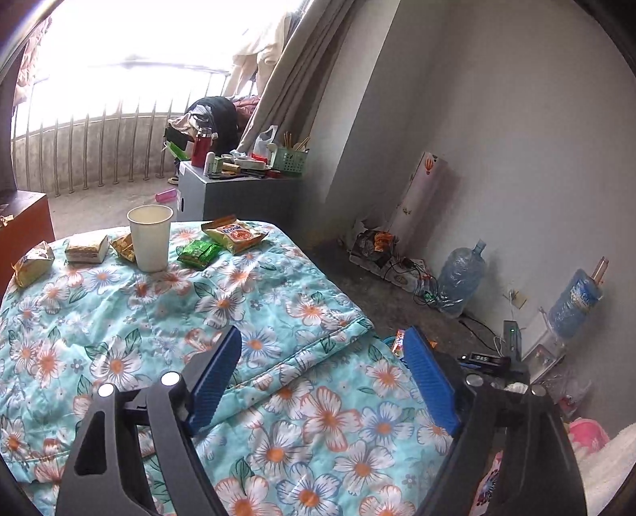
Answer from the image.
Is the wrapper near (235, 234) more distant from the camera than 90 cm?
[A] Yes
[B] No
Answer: [B]
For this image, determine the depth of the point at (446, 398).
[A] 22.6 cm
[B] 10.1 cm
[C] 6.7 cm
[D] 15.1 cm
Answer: [C]
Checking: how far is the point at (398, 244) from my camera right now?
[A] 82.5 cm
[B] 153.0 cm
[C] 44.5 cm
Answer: [B]
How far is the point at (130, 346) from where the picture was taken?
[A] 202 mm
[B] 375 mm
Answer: [A]
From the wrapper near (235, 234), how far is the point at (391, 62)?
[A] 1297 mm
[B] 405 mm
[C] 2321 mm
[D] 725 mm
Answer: [A]
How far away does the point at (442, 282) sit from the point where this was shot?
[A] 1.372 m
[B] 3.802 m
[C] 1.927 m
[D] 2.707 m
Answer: [A]
